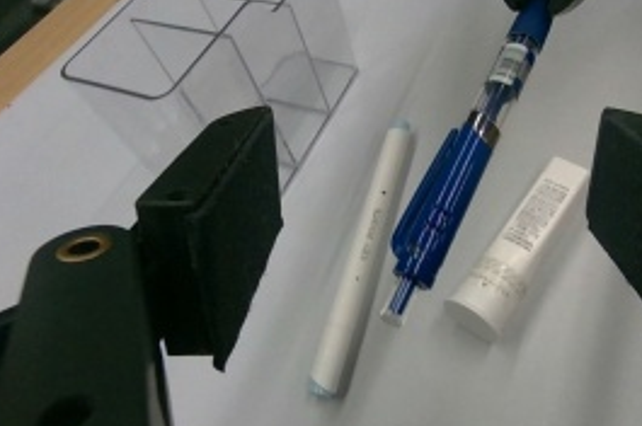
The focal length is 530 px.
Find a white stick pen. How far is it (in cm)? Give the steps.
Pixel: (362, 250)
Endpoints: (324, 398), (404, 121)
Apparent size = √((404 - 324)² + (398 - 121)²) = 288 px
Actual size ≈ 14.5 cm
Depth = focal length × actual size / apparent size = 530 × 14.5 / 288 = 26.7 cm
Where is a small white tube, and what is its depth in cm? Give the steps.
Pixel: (519, 245)
Endpoints: (468, 326), (583, 169)
Apparent size = √((583 - 468)² + (326 - 169)²) = 195 px
Actual size ≈ 8.9 cm
Depth = focal length × actual size / apparent size = 530 × 8.9 / 195 = 24.2 cm
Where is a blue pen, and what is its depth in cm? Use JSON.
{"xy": [454, 177], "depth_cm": 14.0}
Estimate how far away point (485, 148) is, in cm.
14.6
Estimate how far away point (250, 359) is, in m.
0.239
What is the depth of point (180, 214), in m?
0.073
